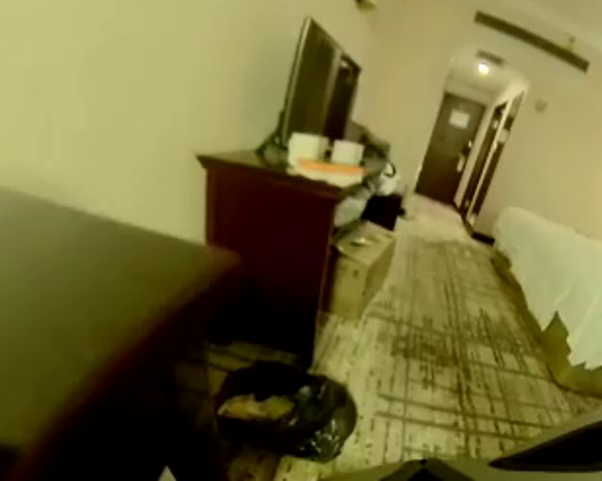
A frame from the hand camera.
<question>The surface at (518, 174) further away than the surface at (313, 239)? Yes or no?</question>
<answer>Yes.</answer>
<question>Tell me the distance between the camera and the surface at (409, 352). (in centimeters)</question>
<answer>120 cm.</answer>
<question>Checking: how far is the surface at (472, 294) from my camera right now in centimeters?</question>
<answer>184 cm.</answer>
